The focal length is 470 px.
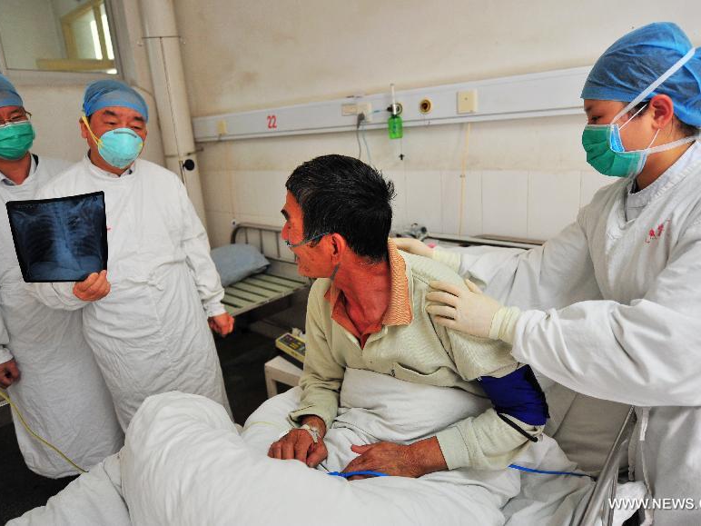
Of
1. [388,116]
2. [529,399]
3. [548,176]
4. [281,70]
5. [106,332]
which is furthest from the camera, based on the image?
[281,70]

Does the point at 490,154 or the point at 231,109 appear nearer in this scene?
the point at 490,154

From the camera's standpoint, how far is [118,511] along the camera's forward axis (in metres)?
1.04

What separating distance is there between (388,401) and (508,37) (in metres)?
1.57

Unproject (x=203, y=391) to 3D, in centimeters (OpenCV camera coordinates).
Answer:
(-59, 52, 189)

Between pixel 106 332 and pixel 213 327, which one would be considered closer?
pixel 106 332

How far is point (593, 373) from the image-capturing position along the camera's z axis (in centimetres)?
93

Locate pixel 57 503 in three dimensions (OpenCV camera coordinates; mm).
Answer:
(-655, 538, 1040)

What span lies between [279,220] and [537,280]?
6.45ft

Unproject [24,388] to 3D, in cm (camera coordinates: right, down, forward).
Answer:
(-134, 52, 191)

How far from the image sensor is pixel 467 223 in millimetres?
2236

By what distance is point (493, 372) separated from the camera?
1035mm

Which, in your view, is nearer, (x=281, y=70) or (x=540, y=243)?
(x=540, y=243)

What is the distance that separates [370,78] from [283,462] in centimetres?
203

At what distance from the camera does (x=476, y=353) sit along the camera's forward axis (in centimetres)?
104

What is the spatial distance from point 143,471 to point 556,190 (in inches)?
69.2

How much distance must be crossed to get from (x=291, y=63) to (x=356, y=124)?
643 mm

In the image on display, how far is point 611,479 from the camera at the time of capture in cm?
92

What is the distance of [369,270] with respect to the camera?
1135mm

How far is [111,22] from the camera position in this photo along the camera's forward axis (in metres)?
3.24

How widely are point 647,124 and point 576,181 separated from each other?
2.78ft

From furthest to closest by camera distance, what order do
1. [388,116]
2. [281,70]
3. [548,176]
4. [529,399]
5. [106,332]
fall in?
[281,70]
[388,116]
[548,176]
[106,332]
[529,399]

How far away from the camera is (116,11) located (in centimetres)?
319
